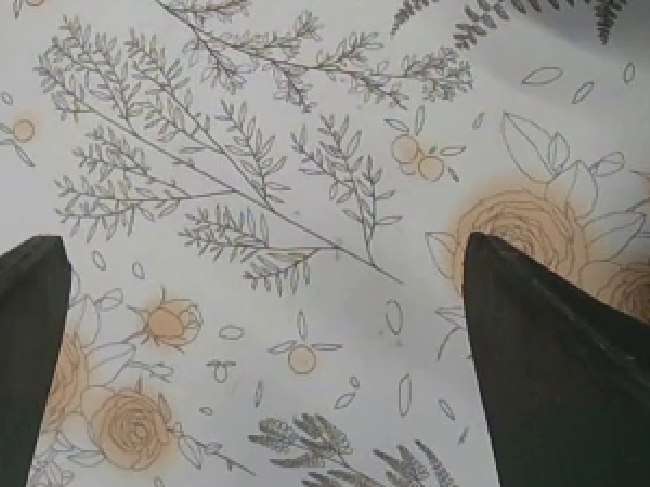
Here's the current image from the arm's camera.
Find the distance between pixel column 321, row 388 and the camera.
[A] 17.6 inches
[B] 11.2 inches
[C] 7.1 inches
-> [B]
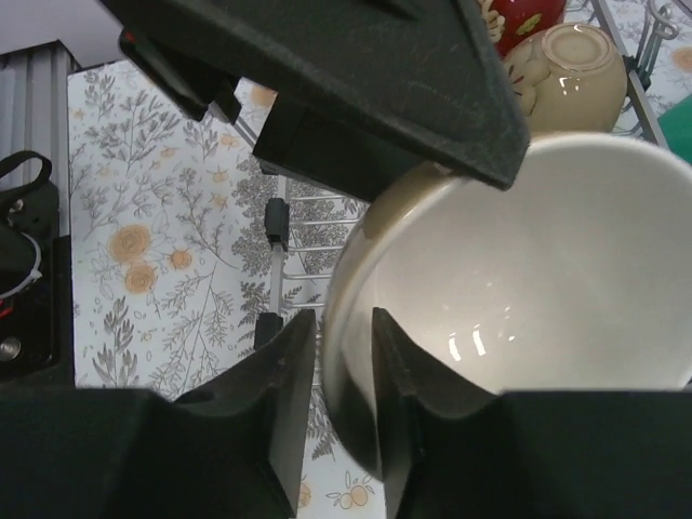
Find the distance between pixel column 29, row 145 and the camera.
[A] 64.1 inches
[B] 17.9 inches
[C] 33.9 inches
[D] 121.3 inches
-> [B]
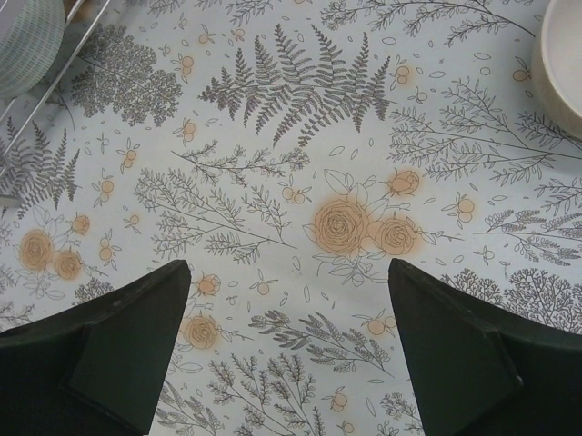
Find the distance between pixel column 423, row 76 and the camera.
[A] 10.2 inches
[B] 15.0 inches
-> [A]
